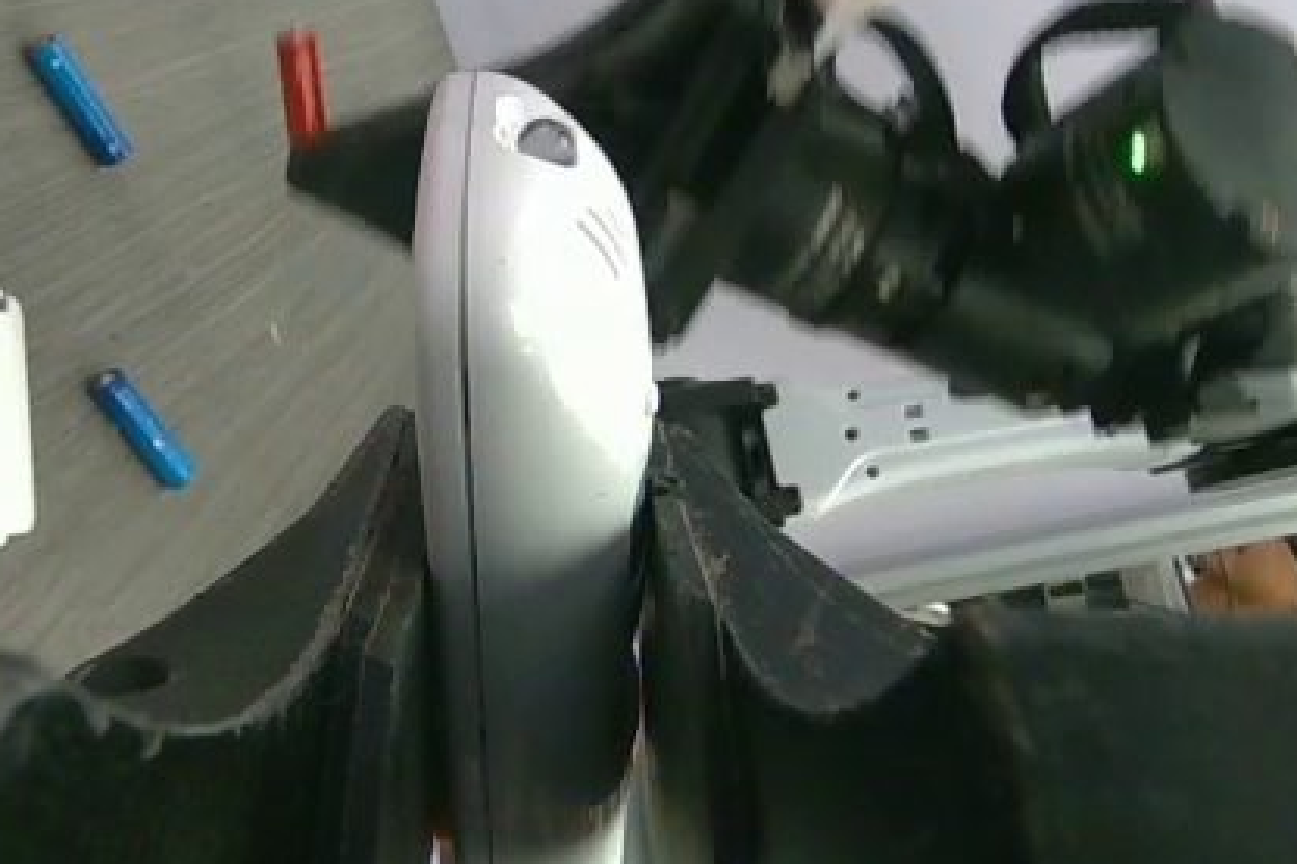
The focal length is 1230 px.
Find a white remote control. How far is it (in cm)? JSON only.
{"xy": [528, 378], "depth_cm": 9.5}
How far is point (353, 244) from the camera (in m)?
0.555
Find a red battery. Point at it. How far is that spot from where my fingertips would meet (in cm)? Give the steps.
Where the fingertips would meet: pixel (539, 437), depth ≈ 14.9 cm
Red battery: pixel (307, 85), depth ≈ 30.3 cm
Forward = object depth - fingertip depth = 30.3 - 14.9 = 15.4 cm
Right of the fingertips ≈ -6.1 cm
Down from the fingertips ≈ -6.8 cm
Total distance = sqrt(forward^2 + right^2 + down^2) = sqrt(15.4^2 + (-6.1)^2 + (-6.8)^2) = 17.9 cm
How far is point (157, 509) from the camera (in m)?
0.365
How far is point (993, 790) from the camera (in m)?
0.035
